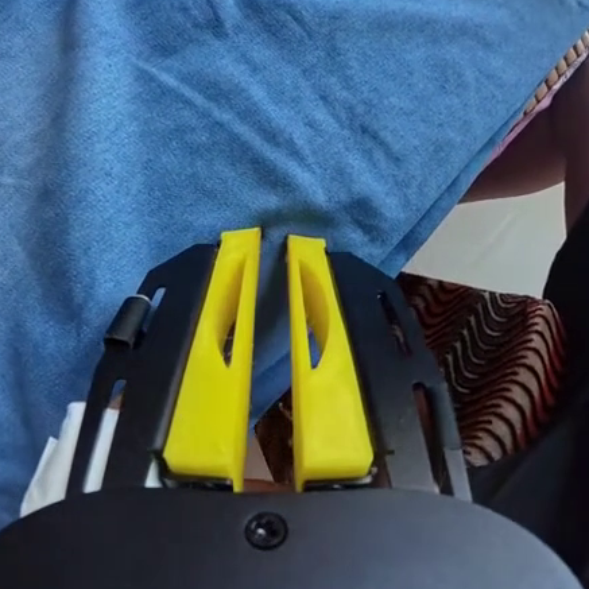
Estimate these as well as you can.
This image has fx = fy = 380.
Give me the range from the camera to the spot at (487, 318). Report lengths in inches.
around 13 inches
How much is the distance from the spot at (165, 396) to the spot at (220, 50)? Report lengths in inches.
around 7 inches
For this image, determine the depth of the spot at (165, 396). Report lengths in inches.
around 3 inches
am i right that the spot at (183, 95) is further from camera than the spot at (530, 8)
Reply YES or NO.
NO
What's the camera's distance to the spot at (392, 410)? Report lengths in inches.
around 3 inches
